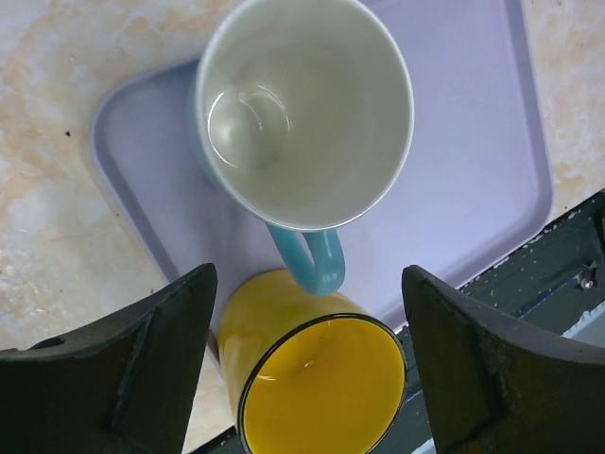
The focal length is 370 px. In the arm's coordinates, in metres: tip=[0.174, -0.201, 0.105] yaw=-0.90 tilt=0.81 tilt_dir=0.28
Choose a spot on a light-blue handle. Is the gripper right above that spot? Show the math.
Light-blue handle: pixel (326, 269)
Going straight down, the gripper lands at: (284, 257)
Offset right in the image ≈ 0.007 m
Offset up in the image ≈ 0.002 m
Image right, in the arm's axes = (cos(yaw), sin(yaw)) = (cos(-0.90), sin(-0.90)) = (0.622, -0.783)
Image up, in the arm's axes = (-sin(yaw), cos(yaw)) = (0.783, 0.622)
Move = offset right × image right + offset up × image up = 0.007 × (0.622, -0.783) + 0.002 × (0.783, 0.622) = (0.006, -0.004) m
New position = tip + move = (0.174, -0.201) + (0.006, -0.004) = (0.180, -0.205) m
Distance to move = √(0.006² + (-0.004)²) = 0.007 m
Lined up (within 0.02 m)? 0.007 < 0.02, so yes
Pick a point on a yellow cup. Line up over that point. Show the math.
Yellow cup: pixel (313, 377)
Going straight down, the gripper lands at: (284, 257)
Offset right in the image ≈ 0.030 m
Offset up in the image ≈ -0.090 m
Image right, in the arm's axes = (cos(yaw), sin(yaw)) = (cos(-0.90), sin(-0.90)) = (0.622, -0.783)
Image up, in the arm's axes = (-sin(yaw), cos(yaw)) = (0.783, 0.622)
Move = offset right × image right + offset up × image up = 0.030 × (0.622, -0.783) + (-0.090) × (0.783, 0.622) = (-0.052, -0.079) m
New position = tip + move = (0.174, -0.201) + (-0.052, -0.079) = (0.122, -0.280) m
Distance to move = √((-0.052)² + (-0.079)²) = 0.095 m
Lined up to begin with (within 0.02 m)? 0.095 ≥ 0.02, so no
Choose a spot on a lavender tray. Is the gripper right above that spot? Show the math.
Lavender tray: pixel (474, 171)
Going straight down, the gripper lands at: (284, 257)
Offset right in the image ≈ 0.177 m
Offset up in the image ≈ 0.042 m
Image right, in the arm's axes = (cos(yaw), sin(yaw)) = (cos(-0.90), sin(-0.90)) = (0.622, -0.783)
Image up, in the arm's axes = (-sin(yaw), cos(yaw)) = (0.783, 0.622)
Move = offset right × image right + offset up × image up = 0.177 × (0.622, -0.783) + 0.042 × (0.783, 0.622) = (0.143, -0.112) m
New position = tip + move = (0.174, -0.201) + (0.143, -0.112) = (0.317, -0.313) m
Distance to move = √(0.143² + (-0.112)²) = 0.182 m
Lined up (within 0.02 m)? 0.182 ≥ 0.02, so no
